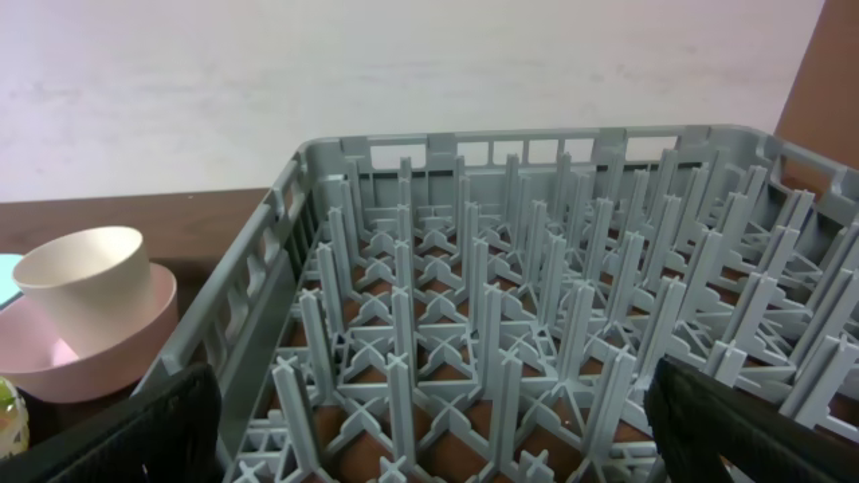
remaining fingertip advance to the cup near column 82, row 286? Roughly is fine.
16 centimetres.

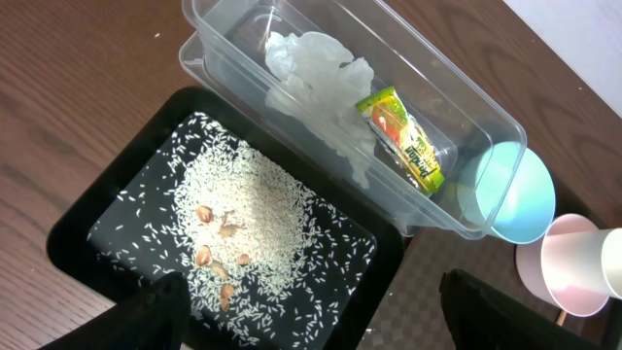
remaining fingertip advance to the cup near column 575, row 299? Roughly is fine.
20 centimetres.

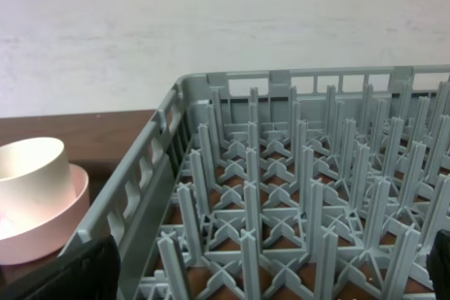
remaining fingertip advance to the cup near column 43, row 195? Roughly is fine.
17 centimetres.

